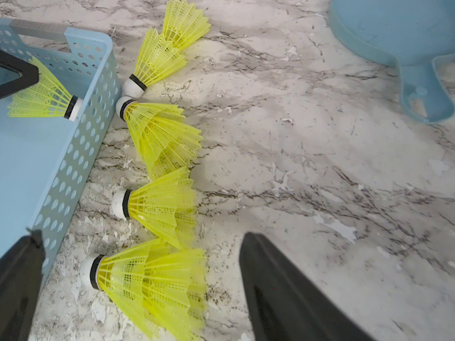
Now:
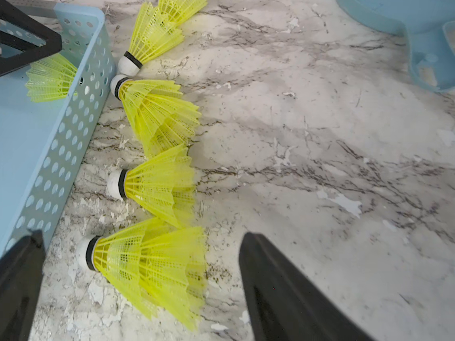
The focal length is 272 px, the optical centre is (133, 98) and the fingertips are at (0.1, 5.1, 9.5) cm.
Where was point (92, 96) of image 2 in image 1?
[99, 117]
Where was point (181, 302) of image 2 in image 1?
[182, 323]
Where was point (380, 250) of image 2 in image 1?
[374, 276]
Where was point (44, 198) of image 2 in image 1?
[51, 217]
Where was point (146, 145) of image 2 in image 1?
[150, 166]
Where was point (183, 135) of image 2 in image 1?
[185, 157]
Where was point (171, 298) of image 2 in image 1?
[172, 319]
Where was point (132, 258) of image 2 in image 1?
[135, 278]
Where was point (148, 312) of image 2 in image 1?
[149, 332]
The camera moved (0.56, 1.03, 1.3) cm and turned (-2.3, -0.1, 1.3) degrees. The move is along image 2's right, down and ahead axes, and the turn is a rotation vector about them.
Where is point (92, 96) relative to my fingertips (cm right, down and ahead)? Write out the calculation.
Same point in image 1: (99, 117)
Lens distortion: small, but non-square pixels can throw off triangulation
Depth ≈ 27.8 cm
Right of the camera = (x - centre x) * depth / focal length = (92 - 133) * 27.8 / 272 = -4.2 cm
Down from the camera = (y - centre y) * depth / focal length = (96 - 98) * 27.8 / 272 = -0.2 cm
Offset = (right, down, depth) - fingertips = (-4.2, -0.2, 27.8) - (0.1, 5.1, 9.5) = (-4.3, -5.3, 18.3) cm
Between the fingers? no
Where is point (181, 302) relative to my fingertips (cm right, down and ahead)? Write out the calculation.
Same point in image 1: (182, 323)
Lens distortion: small
Without the rotation = (182, 323) rotated by (2.3, 0.1, -1.3) degrees = (186, 304)
Shift in x = 186 - 181 = 5 px, too small to triangulate
Depth ≈ 18.6 cm
Right of the camera ≈ 3.3 cm
Down from the camera ≈ 13.1 cm
Offset = (right, down, depth) - fingertips = (3.3, 13.1, 18.6) - (0.1, 5.1, 9.5) = (3.2, 8.0, 9.1) cm
Between the fingers? no
